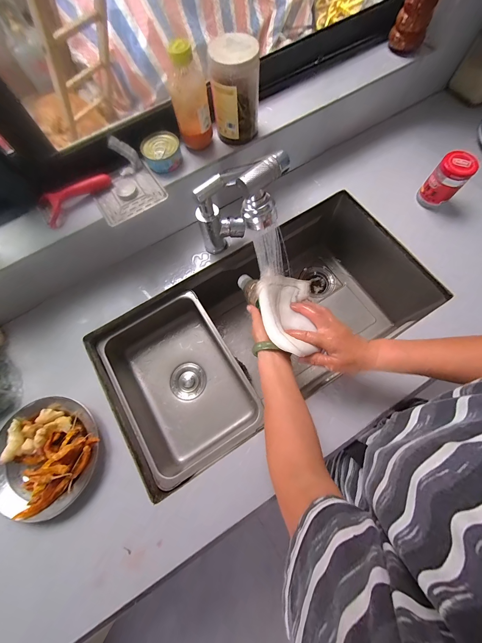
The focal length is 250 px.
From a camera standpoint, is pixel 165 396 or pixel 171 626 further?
pixel 171 626

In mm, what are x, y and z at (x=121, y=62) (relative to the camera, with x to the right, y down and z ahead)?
(-837, -1819, 1748)

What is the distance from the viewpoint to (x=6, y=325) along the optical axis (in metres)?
0.551

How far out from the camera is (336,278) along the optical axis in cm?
76.3

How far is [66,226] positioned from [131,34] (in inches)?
86.46

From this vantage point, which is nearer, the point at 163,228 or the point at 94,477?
the point at 94,477

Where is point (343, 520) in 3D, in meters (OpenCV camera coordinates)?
(0.088, 0.171, 0.213)

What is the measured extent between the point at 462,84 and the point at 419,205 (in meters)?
0.382

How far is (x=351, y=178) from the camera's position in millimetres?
626

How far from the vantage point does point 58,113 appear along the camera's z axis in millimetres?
1990

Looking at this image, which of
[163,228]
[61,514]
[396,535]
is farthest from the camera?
[163,228]

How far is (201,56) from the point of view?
1.877 meters

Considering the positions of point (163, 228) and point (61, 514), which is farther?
point (163, 228)

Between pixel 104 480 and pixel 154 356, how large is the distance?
0.908 ft

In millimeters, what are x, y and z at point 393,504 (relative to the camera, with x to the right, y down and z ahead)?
(126, 151, 205)

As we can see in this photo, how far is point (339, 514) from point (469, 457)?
0.373 ft

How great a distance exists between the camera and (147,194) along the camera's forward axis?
18.86 inches

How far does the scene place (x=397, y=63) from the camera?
0.569m

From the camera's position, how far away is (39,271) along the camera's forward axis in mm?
519

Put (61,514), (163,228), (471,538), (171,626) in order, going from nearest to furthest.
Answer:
(471,538) < (61,514) < (163,228) < (171,626)

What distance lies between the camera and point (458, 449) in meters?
0.189

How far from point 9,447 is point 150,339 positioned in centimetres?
31.7

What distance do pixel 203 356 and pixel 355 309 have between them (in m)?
0.459
